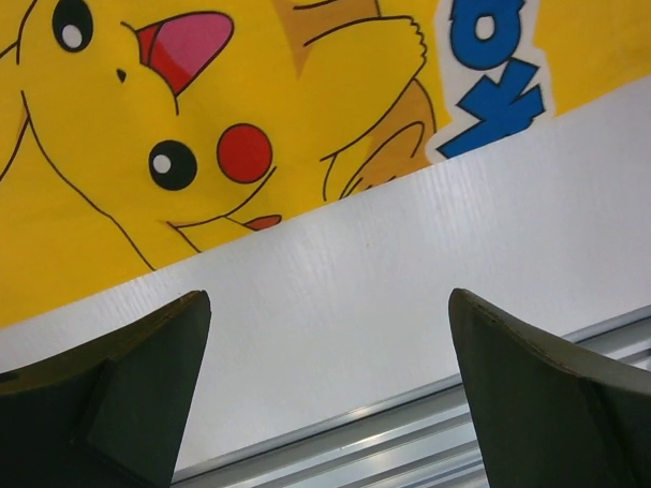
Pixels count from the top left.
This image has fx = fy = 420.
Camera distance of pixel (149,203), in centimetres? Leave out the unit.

25.8

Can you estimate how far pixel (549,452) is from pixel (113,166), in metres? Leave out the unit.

0.255

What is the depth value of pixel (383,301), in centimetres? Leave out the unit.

30.0

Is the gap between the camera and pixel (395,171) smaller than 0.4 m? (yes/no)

yes

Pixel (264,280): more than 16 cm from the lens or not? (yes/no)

yes

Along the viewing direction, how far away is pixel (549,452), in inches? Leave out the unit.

3.2

